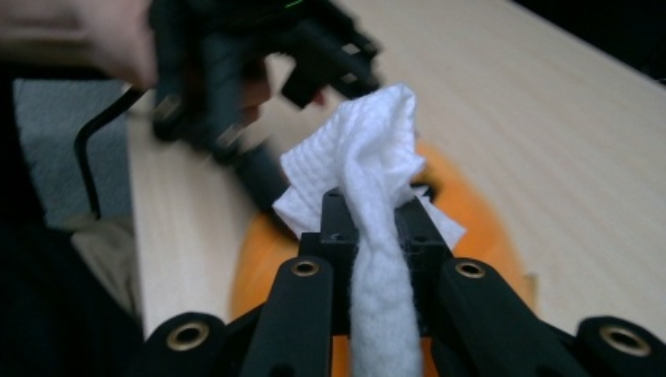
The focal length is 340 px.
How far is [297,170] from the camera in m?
0.10

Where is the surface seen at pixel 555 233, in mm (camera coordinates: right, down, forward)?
(163, 33, 249)

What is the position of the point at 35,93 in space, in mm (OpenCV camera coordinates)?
(-1139, -364, 1299)

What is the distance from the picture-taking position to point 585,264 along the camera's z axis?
232mm

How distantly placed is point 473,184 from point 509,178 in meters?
0.04

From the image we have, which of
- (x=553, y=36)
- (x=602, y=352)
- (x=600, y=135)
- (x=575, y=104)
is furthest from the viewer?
(x=553, y=36)

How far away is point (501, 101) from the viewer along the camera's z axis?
364mm

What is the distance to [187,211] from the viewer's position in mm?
231

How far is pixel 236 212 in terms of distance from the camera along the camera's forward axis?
0.767 ft

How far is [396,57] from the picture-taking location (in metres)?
0.41

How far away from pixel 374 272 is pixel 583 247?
0.791ft

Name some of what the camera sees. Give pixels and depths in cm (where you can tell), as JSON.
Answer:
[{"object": "wipe", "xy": [369, 165], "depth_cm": 9.1}, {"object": "plush", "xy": [467, 200]}]

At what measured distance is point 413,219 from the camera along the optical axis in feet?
0.28

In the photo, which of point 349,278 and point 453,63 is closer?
point 349,278

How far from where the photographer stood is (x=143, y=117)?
0.956 feet

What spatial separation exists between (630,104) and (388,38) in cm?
28.8

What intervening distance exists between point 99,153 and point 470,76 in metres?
1.19
